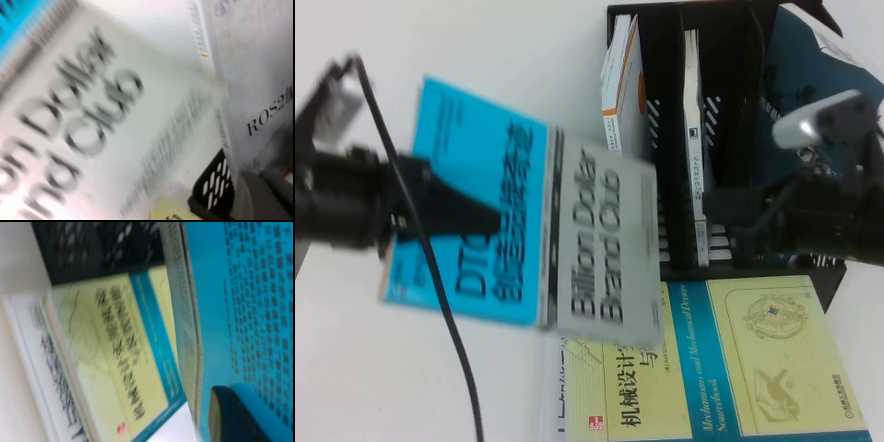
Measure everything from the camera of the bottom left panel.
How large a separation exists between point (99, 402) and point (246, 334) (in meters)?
0.244

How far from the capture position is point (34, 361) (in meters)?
0.306

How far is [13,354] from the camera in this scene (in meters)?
0.325

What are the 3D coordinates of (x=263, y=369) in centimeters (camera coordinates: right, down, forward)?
(3.5, 1.0, 8.2)

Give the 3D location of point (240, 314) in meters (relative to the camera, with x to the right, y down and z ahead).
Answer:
(0.031, -0.007, 0.091)

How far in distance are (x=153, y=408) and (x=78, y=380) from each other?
0.116 m

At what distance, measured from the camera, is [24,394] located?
1.077ft

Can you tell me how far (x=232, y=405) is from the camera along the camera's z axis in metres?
0.092

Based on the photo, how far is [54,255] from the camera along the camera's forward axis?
1.162 feet

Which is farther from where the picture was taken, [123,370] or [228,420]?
[123,370]

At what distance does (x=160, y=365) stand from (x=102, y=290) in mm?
133

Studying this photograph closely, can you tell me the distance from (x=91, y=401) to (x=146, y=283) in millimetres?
189

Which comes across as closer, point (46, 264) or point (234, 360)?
point (234, 360)

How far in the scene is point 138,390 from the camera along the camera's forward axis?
13.87 inches

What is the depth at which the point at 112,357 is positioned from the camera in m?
0.333

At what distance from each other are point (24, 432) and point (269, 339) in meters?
0.321

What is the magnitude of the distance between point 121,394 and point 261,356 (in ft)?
0.867

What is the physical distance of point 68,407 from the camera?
32.0 cm

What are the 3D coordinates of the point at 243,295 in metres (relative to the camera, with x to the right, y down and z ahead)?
(0.031, -0.013, 0.087)

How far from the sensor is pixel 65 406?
31.8 cm
